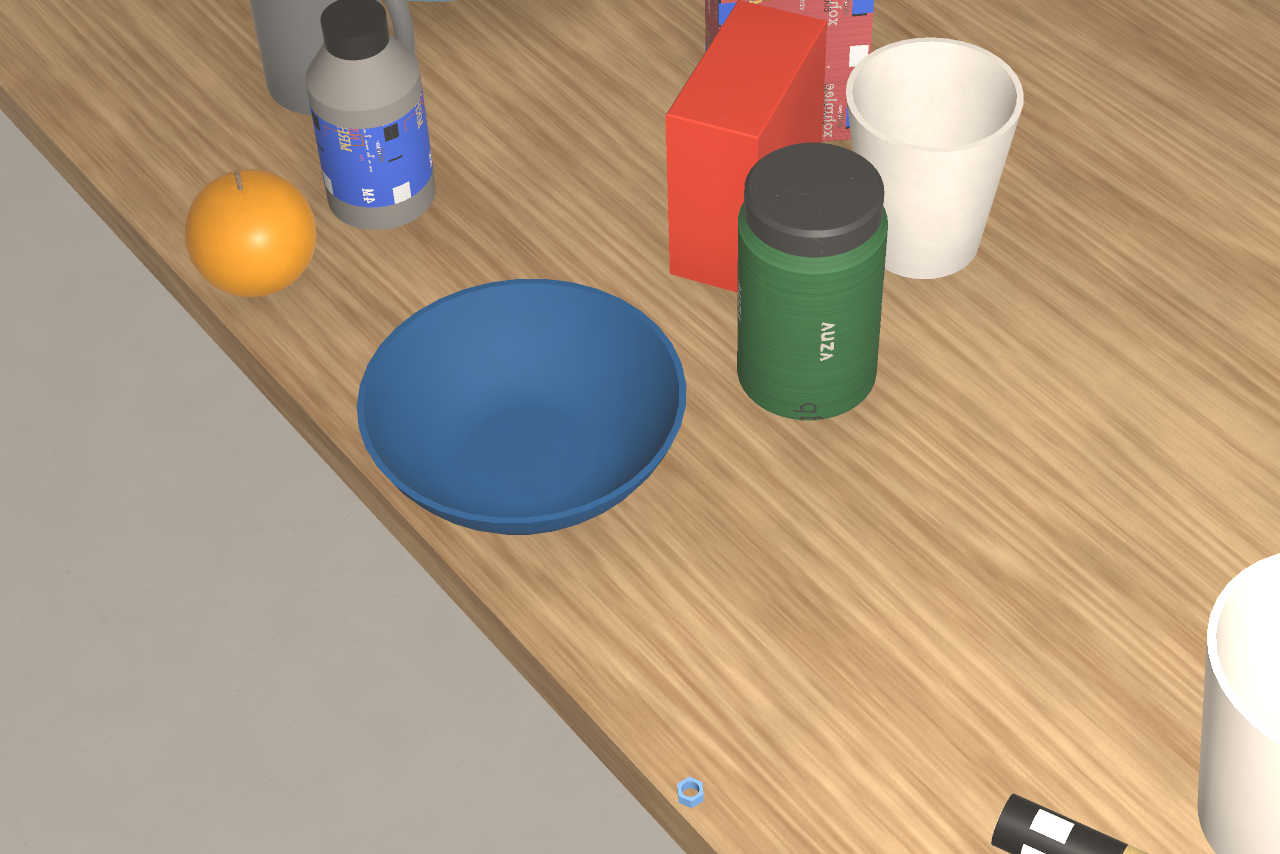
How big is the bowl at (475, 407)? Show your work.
True size: about 13.9 cm
Edges: (357, 407), (685, 407)
Apparent size = 685 - 357 = 328 px
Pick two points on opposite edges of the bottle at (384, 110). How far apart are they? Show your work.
True size: about 5.2 cm
Edges: (313, 121), (424, 105)
Apparent size = sqrt((424 - 313)^2 + (121 - 105)^2) = 112 px
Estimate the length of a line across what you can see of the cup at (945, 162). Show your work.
True size: about 7.0 cm
Edges: (851, 133), (999, 179)
Apparent size = sqrt((999 - 851)^2 + (179 - 133)^2) = 155 px
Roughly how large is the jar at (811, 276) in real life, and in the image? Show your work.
True size: about 12.3 cm
Edges: (810, 419), (813, 143)
Apparent size = sqrt((813 - 810)^2 + (419 - 143)^2) = 276 px
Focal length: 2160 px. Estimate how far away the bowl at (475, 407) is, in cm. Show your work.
Depth = focal length * true size / apparent size = 2160 * 13.9 / 328 = 91.5 cm
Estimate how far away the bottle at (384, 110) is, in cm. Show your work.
Depth = focal length * true size / apparent size = 2160 * 5.2 / 112 = 100.3 cm
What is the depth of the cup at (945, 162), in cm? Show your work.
Depth = focal length * true size / apparent size = 2160 * 7.0 / 155 = 97.5 cm
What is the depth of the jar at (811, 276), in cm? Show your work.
Depth = focal length * true size / apparent size = 2160 * 12.3 / 276 = 96.3 cm
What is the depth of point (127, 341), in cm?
209.2
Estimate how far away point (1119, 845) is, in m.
0.790
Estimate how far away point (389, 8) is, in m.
1.040
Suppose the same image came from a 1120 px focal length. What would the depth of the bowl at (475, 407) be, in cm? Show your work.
Depth = focal length * true size / apparent size = 1120 * 13.9 / 328 = 47.5 cm
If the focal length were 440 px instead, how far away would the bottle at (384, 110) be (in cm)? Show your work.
Depth = focal length * true size / apparent size = 440 * 5.2 / 112 = 20.4 cm
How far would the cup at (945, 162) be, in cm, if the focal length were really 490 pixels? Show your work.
Depth = focal length * true size / apparent size = 490 * 7.0 / 155 = 22.1 cm
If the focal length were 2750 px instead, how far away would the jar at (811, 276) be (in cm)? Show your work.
Depth = focal length * true size / apparent size = 2750 * 12.3 / 276 = 122.6 cm
